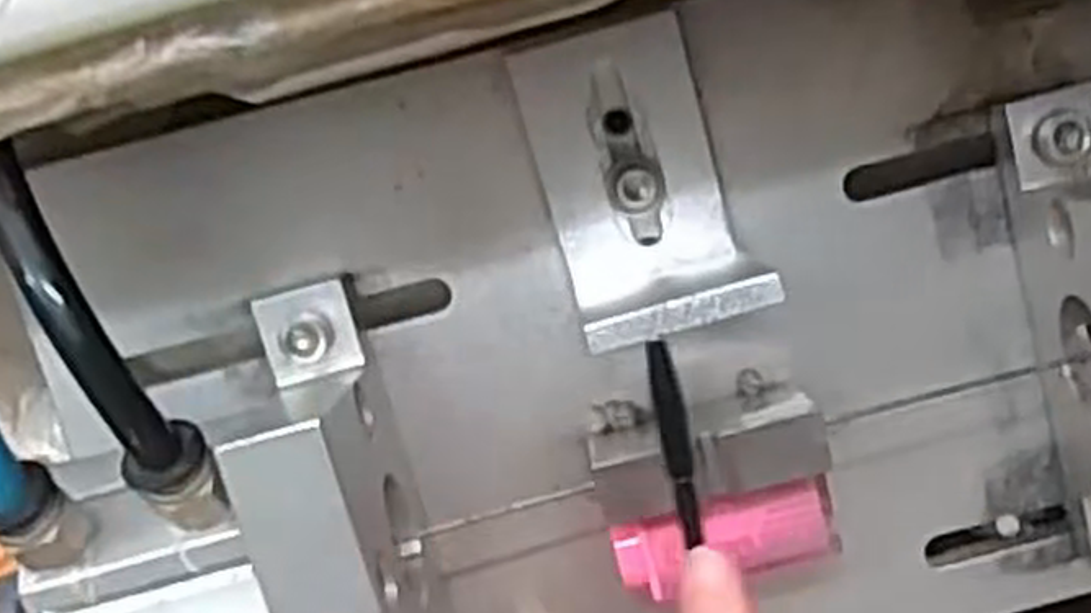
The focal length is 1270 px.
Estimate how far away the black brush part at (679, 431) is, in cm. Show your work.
Opposite edges: (655, 340), (698, 548)
Actual size ~ 3.8 cm
Size in pixels = sqrt((698 - 655)**2 + (548 - 340)**2) = 212 px
Distance from the camera = focal length * actual size / size in pixels = 1270 * 3.8 / 212 = 22.8 cm
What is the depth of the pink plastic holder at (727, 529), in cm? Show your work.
Opposite edges: (616, 571), (831, 509)
Actual size ~ 4.9 cm
Size in pixels = sqrt((831 - 616)**2 + (571 - 509)**2) = 224 px
Distance from the camera = focal length * actual size / size in pixels = 1270 * 4.9 / 224 = 27.8 cm
